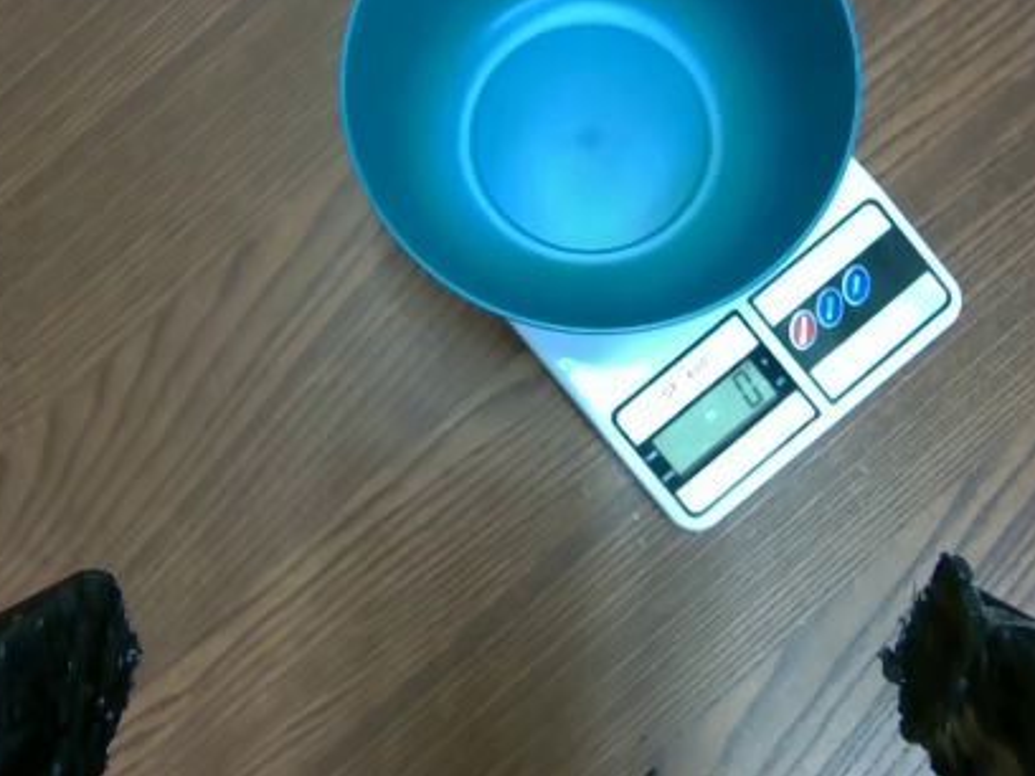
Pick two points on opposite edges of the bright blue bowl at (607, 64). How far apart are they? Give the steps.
True size ≈ 16.6 cm
Opposite edges: (343, 101), (861, 101)
Apparent size = 861 - 343 = 518 px
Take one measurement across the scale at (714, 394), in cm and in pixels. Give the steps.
True size ≈ 15.0 cm
Opposite edges: (603, 434), (890, 203)
Apparent size = sqrt((890 - 603)^2 + (434 - 203)^2) = 368 px
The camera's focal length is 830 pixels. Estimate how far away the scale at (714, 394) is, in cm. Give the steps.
Distance = focal length * true size / apparent size = 830 * 15.0 / 368 = 33.8 cm
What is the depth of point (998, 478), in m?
0.342
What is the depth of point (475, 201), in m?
0.321
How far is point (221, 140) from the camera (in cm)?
37.5
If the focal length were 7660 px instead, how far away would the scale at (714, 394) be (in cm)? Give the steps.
Distance = focal length * true size / apparent size = 7660 * 15.0 / 368 = 312.2 cm
